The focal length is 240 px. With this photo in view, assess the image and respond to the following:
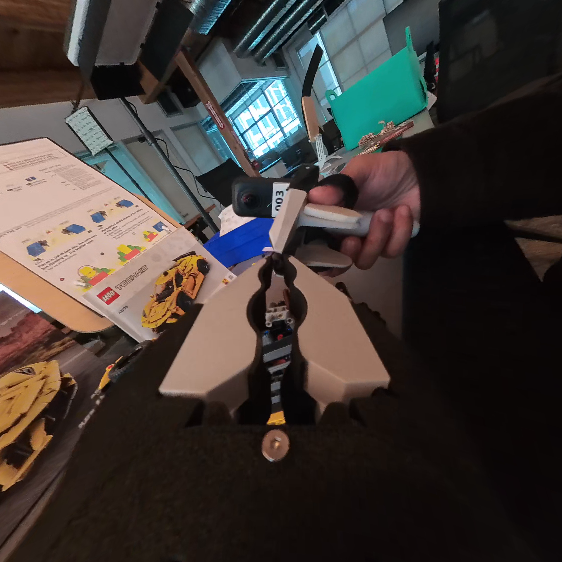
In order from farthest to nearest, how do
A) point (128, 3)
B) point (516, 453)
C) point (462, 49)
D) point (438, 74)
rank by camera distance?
point (438, 74), point (462, 49), point (128, 3), point (516, 453)

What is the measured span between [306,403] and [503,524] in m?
0.173

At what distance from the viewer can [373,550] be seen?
0.038 metres

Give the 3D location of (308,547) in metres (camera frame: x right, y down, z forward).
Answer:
(0.004, 0.043, 0.038)

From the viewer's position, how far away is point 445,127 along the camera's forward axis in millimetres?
216

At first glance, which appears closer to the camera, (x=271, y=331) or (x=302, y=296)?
(x=302, y=296)

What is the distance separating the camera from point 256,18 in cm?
411.5

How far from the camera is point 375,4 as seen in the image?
16.213ft

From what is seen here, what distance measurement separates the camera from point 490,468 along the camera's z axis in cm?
11.9

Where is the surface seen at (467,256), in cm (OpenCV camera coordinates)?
(18.7, -2.5, 23.6)

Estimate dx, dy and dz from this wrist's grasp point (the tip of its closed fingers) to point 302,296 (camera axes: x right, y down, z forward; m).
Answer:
(0.009, 0.021, -0.052)

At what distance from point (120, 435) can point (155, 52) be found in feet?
3.450

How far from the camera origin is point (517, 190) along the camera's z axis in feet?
0.674

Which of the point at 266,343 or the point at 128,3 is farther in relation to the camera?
the point at 128,3

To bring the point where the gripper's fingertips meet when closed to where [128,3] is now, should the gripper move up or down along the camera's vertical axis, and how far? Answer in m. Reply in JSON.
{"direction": "up", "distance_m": 0.655}

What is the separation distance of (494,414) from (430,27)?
691.3cm

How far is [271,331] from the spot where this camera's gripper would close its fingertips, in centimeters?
6.0

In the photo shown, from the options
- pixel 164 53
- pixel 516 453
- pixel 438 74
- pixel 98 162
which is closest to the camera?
pixel 516 453

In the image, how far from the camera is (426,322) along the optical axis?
20.4 centimetres

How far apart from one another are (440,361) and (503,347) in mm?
38

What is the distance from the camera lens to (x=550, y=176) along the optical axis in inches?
7.72

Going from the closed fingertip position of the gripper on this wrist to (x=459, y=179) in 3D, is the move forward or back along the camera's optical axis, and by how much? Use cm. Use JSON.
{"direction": "forward", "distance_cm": 5.9}

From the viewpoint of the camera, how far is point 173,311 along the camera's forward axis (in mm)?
496

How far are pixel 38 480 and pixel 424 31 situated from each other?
23.392 feet

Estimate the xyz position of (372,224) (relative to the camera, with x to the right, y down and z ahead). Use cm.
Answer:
(8.1, -5.0, 20.9)

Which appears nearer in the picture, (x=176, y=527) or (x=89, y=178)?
(x=176, y=527)

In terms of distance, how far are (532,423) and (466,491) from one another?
12.7cm
